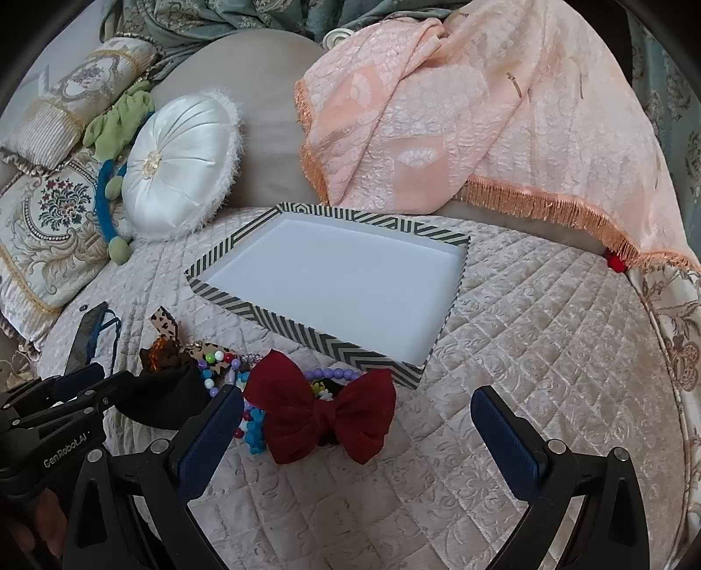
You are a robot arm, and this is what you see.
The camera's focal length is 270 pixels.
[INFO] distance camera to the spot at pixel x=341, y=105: 38 centimeters
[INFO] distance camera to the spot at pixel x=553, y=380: 21 centimeters
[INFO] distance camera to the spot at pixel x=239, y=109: 44 centimeters
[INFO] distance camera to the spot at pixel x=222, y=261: 37 centimeters
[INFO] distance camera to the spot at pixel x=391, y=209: 46 centimeters
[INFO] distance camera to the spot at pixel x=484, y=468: 16 centimeters
